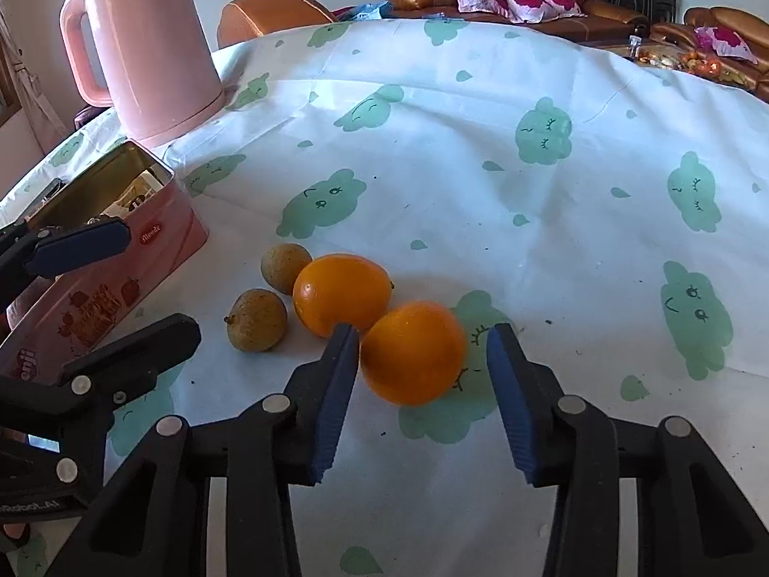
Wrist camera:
Please work out how wide the large round orange at x=410, y=356 is. Measure in cm.
3.7

Which one is more distant from the lens: the large round orange at x=410, y=356 or the pink kettle at x=152, y=98?
pink kettle

how far away is the pink tin box at x=166, y=231 from the camera in this shot
Measure in cm.
17.7

What distance separates the pink kettle at x=152, y=98 from the pink tin box at x=166, y=231 in cm?
23.3

